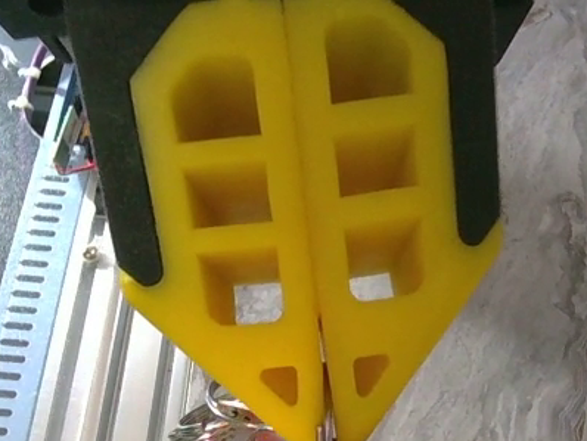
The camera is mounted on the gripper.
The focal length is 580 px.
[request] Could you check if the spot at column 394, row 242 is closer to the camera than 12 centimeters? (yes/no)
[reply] Yes.
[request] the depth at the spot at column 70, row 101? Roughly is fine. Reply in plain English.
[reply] Looking through the camera, the spot at column 70, row 101 is about 45 centimeters away.
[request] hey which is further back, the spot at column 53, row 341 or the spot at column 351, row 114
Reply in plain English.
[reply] Of the spot at column 53, row 341 and the spot at column 351, row 114, the one with the larger depth is the spot at column 53, row 341.
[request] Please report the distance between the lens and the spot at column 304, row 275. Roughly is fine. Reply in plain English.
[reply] In this image, the depth of the spot at column 304, row 275 is roughly 7 centimeters.
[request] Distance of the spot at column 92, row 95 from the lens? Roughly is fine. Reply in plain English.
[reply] Relative to the camera, the spot at column 92, row 95 sits at a depth of 7 centimeters.
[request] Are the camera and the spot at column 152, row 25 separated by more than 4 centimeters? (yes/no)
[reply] Yes.
